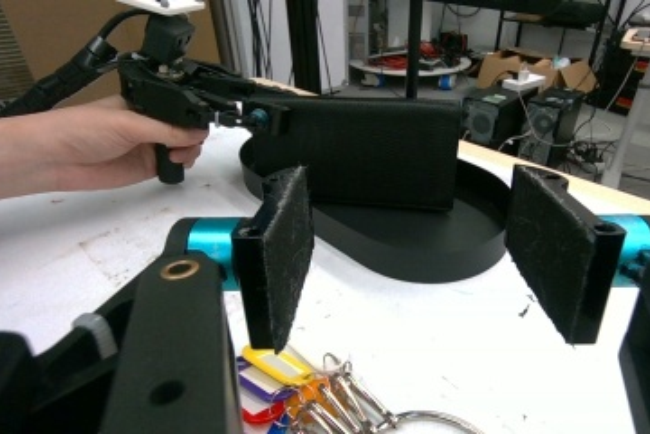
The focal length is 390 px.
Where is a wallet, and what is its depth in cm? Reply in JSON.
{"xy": [374, 147], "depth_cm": 34.0}
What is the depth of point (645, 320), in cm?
7.2
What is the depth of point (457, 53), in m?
3.080
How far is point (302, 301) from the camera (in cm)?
27.2
